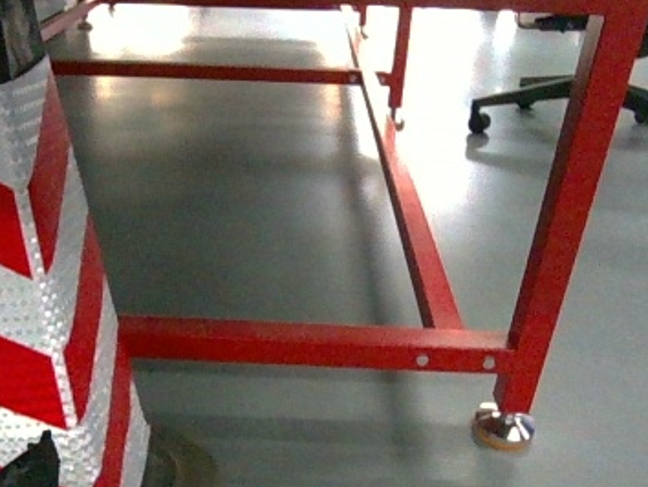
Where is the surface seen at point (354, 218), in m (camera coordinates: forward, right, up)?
(1.508, 0.059, 0.048)

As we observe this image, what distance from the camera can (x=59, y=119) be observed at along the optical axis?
0.561 meters

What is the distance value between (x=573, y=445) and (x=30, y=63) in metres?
0.784

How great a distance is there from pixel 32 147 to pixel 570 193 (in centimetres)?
53.3

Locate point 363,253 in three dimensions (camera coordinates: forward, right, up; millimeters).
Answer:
(1368, 70, -20)

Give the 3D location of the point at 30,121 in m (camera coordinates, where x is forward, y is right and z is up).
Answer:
(0.502, -0.204, 0.085)

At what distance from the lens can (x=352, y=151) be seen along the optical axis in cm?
189.7

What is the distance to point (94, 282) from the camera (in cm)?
60.8

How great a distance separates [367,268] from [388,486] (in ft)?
1.700

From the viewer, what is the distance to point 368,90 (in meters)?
1.814

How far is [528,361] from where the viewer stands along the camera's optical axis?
0.882m

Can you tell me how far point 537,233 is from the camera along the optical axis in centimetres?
83.2

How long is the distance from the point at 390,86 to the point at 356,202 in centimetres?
54.8

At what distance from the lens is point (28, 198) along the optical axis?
495 millimetres

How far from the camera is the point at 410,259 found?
109.2 cm

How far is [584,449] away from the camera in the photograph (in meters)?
0.940
